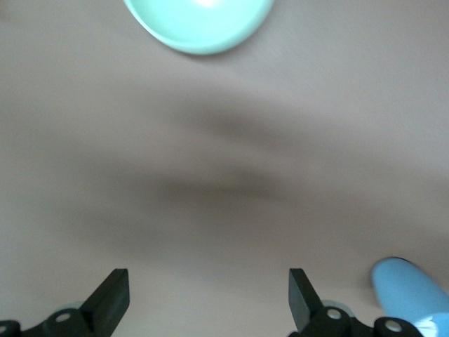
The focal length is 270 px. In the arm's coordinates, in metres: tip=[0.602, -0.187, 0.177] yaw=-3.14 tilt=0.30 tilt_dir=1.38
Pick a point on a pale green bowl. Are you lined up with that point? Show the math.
Pale green bowl: at (192, 26)
Where the gripper would land: (226, 165)
Gap right in the picture ≈ -0.030 m
Gap up in the picture ≈ 0.152 m
Picture right, in the arm's axes = (cos(yaw), sin(yaw)) = (cos(-3.14), sin(-3.14)) = (-1.000, -0.002)
Picture up, in the arm's axes = (-sin(yaw), cos(yaw)) = (0.002, -1.000)
Move = gap right * picture right + gap up * picture up = -0.030 * (-1.000, -0.002) + 0.152 * (0.002, -1.000) = (0.030, -0.152) m
Goal = tip + move = (0.602, -0.187) + (0.030, -0.152) = (0.632, -0.339) m
Distance to move = sqrt(0.030^2 + (-0.152)^2) = 0.155 m
Lined up (within 0.02 m)? 0.155 >= 0.02, so no
